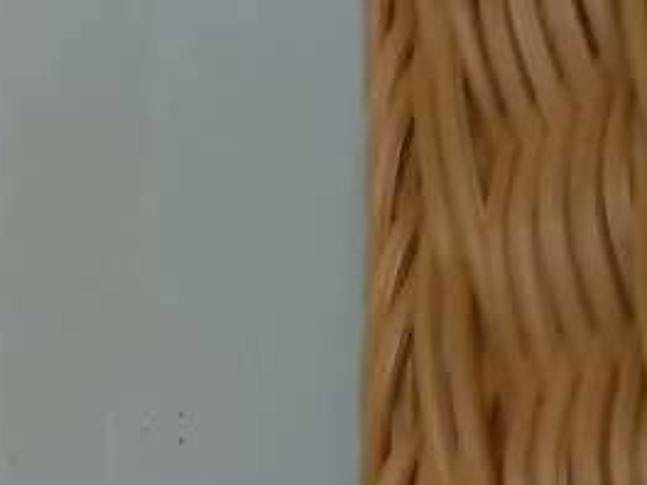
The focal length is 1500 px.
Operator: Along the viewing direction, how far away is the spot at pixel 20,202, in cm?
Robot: 29
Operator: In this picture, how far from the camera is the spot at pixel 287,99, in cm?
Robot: 33
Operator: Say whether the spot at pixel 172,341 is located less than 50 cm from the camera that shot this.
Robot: yes
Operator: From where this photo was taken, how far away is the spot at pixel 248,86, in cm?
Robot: 33
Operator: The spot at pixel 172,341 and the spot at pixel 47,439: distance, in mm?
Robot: 36
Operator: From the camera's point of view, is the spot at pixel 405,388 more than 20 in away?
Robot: no
